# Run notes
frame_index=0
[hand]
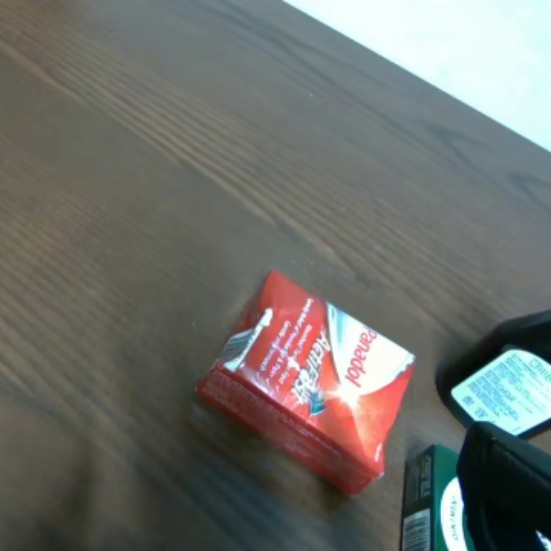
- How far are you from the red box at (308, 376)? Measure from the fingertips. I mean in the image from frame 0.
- Approx. 132 mm
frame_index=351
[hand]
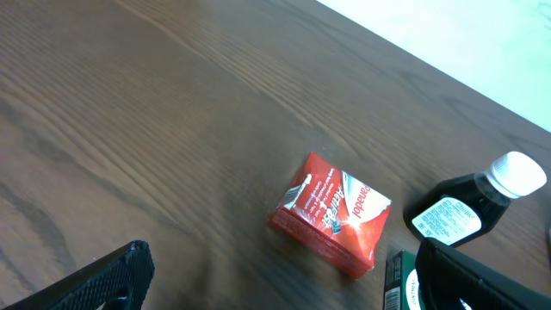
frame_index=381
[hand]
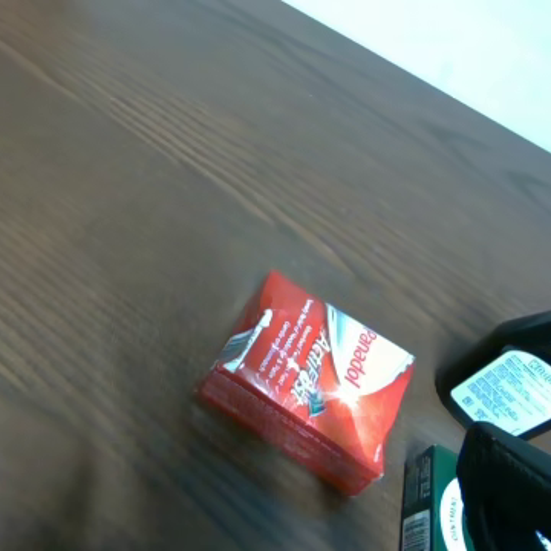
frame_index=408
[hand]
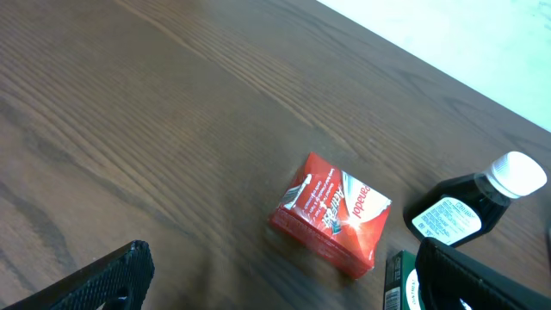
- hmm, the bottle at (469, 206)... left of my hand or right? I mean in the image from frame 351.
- Right
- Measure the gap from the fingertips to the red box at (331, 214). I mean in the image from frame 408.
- Approx. 131 mm
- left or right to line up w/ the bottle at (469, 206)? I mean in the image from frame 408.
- Right
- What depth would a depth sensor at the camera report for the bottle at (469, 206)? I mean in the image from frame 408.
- Approx. 221 mm
